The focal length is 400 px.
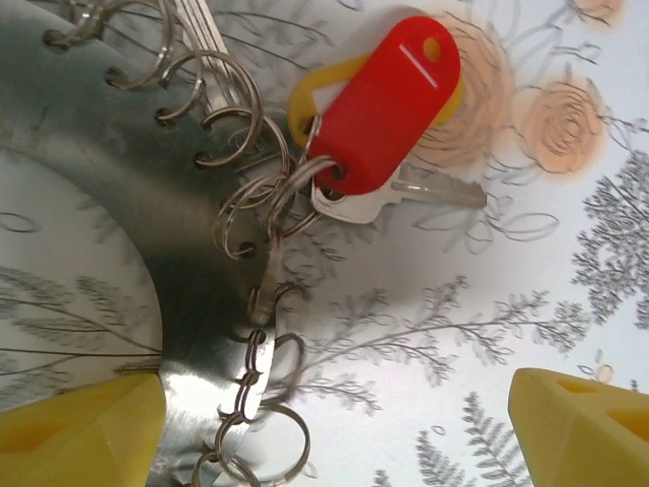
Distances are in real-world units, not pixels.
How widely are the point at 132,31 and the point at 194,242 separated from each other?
4.7 cm

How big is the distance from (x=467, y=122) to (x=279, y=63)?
0.176 feet

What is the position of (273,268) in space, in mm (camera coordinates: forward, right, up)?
(100, -14, -6)

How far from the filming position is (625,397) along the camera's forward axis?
0.239ft

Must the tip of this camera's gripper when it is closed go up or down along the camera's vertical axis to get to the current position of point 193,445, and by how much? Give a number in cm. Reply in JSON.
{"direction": "down", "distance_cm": 1.9}

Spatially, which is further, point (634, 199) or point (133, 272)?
point (634, 199)

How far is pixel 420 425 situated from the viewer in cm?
12.3

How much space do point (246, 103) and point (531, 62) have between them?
0.082 meters

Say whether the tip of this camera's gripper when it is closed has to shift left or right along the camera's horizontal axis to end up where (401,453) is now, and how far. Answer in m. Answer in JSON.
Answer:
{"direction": "right", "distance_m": 0.021}

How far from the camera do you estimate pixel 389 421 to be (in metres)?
0.119

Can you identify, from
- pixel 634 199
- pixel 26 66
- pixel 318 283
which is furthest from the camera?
pixel 634 199

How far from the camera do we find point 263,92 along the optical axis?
0.304 ft

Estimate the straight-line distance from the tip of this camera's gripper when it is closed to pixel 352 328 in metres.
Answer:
0.020

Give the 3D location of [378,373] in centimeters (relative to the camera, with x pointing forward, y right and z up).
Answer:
(11.5, 1.5, -3.8)

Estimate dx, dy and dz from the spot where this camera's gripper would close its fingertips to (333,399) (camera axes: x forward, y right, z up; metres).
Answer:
(0.019, 0.000, -0.010)

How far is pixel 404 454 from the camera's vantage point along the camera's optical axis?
123 mm

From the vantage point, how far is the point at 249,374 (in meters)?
0.102

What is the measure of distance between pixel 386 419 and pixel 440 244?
5.5 centimetres

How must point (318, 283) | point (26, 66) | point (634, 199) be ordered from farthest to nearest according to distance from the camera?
point (634, 199) > point (318, 283) > point (26, 66)

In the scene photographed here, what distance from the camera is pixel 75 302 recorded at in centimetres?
8.9

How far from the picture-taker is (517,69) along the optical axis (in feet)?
0.362

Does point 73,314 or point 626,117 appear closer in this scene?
point 73,314

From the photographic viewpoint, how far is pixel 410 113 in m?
0.094

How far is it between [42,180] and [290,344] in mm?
69

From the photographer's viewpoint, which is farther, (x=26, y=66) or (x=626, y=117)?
(x=626, y=117)

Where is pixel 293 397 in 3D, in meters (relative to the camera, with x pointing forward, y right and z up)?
(0.109, -0.009, -0.042)
